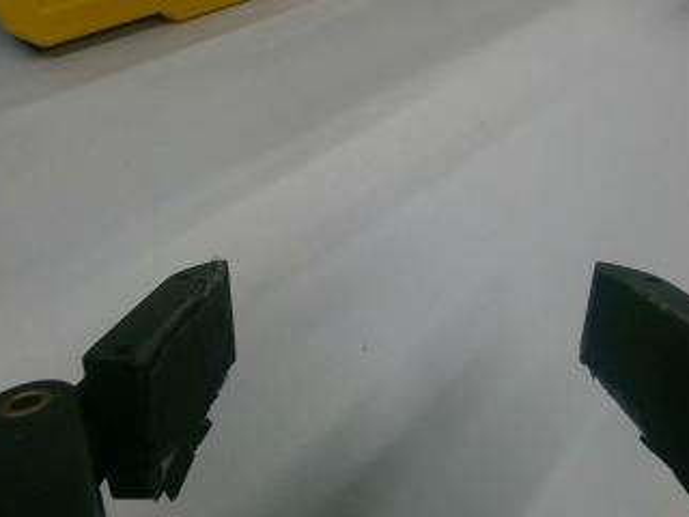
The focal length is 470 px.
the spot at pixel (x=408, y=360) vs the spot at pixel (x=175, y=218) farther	The spot at pixel (x=175, y=218).
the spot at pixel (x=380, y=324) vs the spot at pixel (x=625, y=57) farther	The spot at pixel (x=625, y=57).
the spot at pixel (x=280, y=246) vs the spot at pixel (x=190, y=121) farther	The spot at pixel (x=190, y=121).
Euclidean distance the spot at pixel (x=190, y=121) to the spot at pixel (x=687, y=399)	22 cm.
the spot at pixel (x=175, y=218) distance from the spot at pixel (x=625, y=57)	29 cm.
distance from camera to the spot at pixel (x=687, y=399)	7 cm.
